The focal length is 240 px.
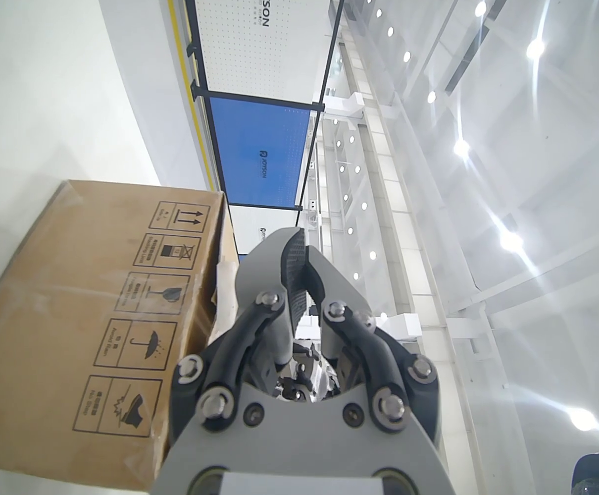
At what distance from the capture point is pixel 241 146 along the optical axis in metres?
2.547

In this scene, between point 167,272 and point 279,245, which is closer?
point 279,245

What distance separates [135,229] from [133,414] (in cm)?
14.3

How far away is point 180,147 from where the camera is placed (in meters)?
1.949

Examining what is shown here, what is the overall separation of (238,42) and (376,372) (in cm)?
241.5

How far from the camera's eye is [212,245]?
218 mm

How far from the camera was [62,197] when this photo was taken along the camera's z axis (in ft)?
0.700

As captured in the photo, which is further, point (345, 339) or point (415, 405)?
point (345, 339)

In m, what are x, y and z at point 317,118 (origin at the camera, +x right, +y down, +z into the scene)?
(0.167, -1.235, 2.239)

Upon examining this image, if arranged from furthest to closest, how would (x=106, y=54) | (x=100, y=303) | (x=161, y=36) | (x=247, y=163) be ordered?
(x=247, y=163)
(x=161, y=36)
(x=106, y=54)
(x=100, y=303)

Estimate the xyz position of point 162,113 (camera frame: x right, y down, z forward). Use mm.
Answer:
(-941, -917, 1596)

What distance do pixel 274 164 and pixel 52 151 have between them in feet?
8.636

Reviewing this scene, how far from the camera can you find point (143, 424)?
0.467ft

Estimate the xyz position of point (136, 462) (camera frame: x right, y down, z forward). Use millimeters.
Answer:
(-97, 127, 132)

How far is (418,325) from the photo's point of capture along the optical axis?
13.999 feet

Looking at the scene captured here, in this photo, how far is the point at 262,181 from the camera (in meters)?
2.937

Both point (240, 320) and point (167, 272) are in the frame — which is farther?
point (167, 272)

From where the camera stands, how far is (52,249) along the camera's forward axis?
18.7cm

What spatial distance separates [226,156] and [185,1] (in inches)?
51.94

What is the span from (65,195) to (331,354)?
0.278 metres

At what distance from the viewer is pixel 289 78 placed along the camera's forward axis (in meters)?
1.970

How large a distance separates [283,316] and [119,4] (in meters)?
1.734

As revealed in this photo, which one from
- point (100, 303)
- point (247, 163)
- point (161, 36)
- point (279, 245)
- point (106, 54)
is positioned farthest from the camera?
point (247, 163)
